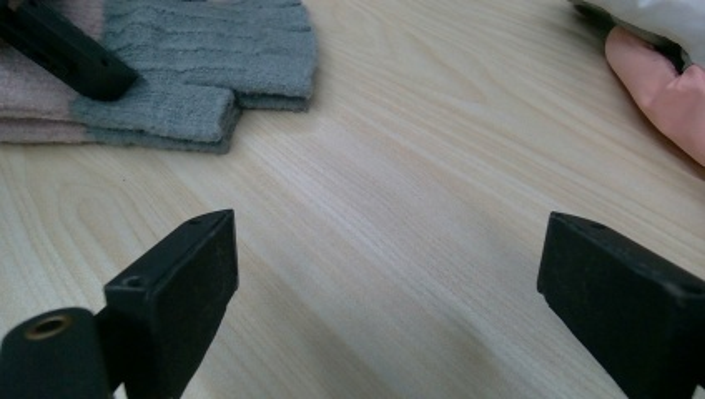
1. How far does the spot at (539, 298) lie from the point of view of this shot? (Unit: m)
0.130
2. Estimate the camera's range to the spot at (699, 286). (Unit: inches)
2.3
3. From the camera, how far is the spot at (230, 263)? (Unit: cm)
8.9
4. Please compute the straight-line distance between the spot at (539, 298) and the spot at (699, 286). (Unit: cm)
7.5
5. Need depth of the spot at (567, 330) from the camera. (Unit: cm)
12.4
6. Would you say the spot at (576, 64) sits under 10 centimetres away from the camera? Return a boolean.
false
